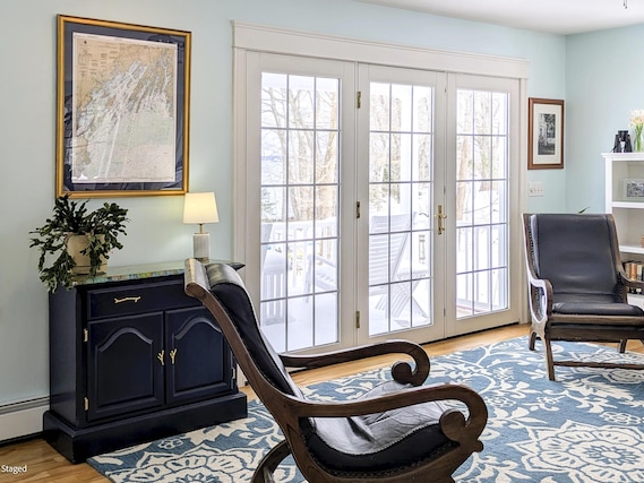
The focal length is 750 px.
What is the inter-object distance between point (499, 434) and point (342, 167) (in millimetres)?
2136

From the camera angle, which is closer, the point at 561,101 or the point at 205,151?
the point at 205,151

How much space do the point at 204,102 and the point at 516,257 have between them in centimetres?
320

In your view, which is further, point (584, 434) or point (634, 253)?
point (634, 253)

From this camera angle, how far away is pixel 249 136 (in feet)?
15.0

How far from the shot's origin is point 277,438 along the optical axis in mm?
3688

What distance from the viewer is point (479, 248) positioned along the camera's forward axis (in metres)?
6.07

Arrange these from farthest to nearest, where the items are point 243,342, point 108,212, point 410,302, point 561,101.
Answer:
1. point 561,101
2. point 410,302
3. point 108,212
4. point 243,342

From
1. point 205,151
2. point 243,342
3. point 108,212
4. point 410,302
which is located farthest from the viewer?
point 410,302

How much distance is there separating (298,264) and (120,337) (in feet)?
5.25

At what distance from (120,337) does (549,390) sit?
2.50m

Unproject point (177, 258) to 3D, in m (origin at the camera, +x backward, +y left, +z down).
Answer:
(-4.31, 0.83, 0.10)

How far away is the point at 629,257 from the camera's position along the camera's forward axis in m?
6.37

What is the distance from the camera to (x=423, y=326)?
18.6ft

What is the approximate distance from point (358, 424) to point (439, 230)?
3.24 metres

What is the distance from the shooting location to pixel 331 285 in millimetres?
5110

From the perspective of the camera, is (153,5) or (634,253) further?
(634,253)

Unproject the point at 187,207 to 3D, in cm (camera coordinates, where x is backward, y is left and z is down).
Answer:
(-418, 75, -19)

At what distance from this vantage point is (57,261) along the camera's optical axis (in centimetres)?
349

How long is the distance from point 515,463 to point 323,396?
1.31m

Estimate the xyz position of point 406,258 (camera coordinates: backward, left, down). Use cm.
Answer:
(-556, -63, 13)

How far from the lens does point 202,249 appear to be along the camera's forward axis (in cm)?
416

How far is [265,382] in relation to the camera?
238 cm
